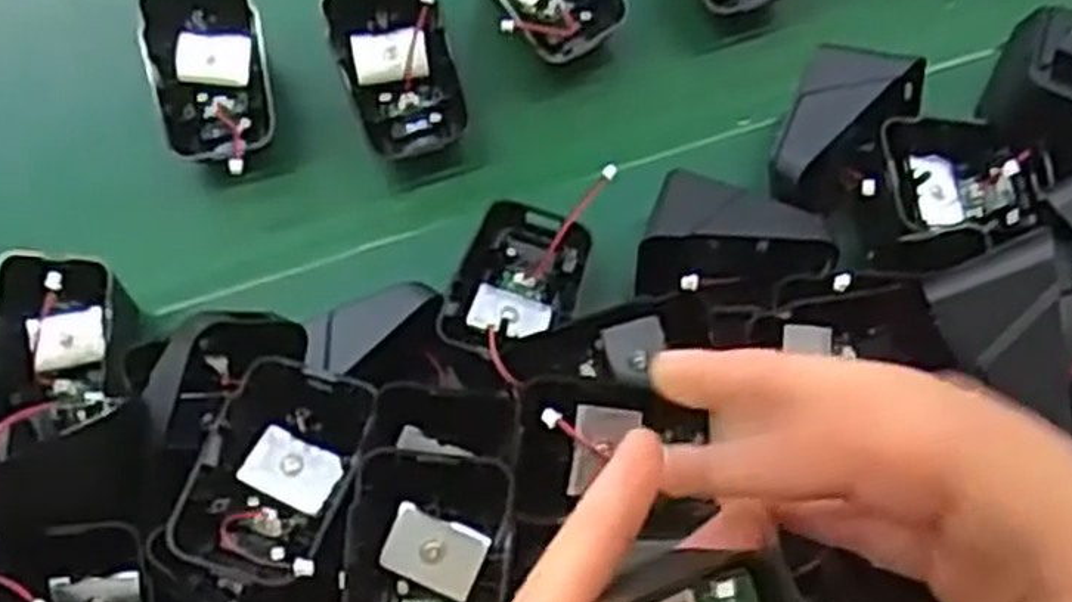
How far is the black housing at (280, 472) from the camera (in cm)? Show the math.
Edges: (316, 372), (230, 587)
True size ≈ 7.0 cm
Size in pixels = √((316 − 230)² + (587 − 372)²) = 232 px
Focal length ≈ 1100 px
Distance from the camera = focal length × true size / size in pixels = 1100 × 7.0 / 232 = 33.2 cm
